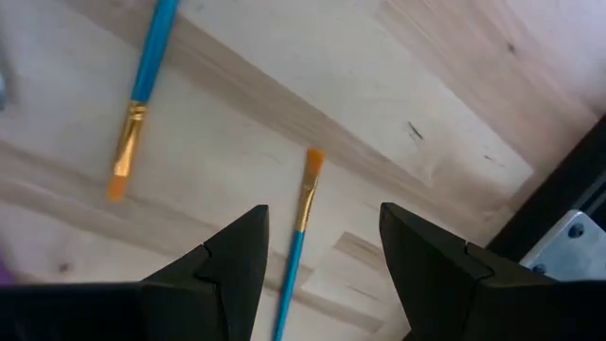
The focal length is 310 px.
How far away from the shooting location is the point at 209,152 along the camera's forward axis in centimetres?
13.3

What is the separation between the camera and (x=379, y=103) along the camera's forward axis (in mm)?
142

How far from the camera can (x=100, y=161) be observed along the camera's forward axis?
4.91 inches

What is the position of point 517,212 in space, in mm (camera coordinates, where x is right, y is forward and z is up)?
(133, 189, -28)

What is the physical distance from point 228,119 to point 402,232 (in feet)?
0.270

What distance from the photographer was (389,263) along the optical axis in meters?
0.099

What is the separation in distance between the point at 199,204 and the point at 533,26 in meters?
0.177

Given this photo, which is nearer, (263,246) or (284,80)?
(263,246)

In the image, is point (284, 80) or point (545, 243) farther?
point (545, 243)

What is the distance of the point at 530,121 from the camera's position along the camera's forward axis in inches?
6.50

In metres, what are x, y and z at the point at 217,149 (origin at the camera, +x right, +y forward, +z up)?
(-0.036, 0.134, 0.008)

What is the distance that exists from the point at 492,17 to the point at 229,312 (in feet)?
0.524

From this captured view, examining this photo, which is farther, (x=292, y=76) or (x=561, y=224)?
(x=561, y=224)

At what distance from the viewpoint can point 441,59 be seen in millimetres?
141

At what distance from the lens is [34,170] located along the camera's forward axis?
121 mm

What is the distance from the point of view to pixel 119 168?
0.127 metres

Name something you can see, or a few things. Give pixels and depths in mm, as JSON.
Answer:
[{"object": "blue-handled brush", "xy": [296, 249], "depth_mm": 162}]

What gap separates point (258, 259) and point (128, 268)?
0.094m
